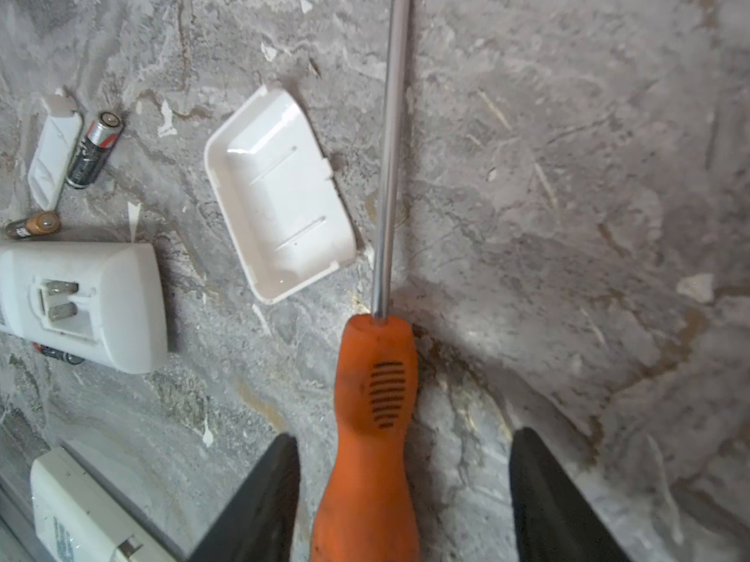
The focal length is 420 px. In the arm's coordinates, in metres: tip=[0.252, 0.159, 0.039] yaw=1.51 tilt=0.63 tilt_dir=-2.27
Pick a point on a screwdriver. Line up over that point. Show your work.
Screwdriver: at (366, 531)
Going straight down, the gripper lands at: (443, 401)
Error right in the picture ≈ -0.010 m
Error up in the picture ≈ -0.024 m
Picture right, in the arm's axes = (cos(yaw), sin(yaw)) = (cos(1.51), sin(1.51)) = (0.061, 0.998)
Picture up, in the arm's axes = (-sin(yaw), cos(yaw)) = (-0.998, 0.061)
Move = error right × picture right + error up × picture up = -0.010 × (0.061, 0.998) + (-0.024) × (-0.998, 0.061) = (0.023, -0.011) m
Target = tip + move = (0.252, 0.159) + (0.023, -0.011) = (0.275, 0.148) m
Length of the move = √(0.023² + (-0.011)²) = 0.025 m
Lined up before the move (within 0.02 m)? 0.025 ≥ 0.02, so no
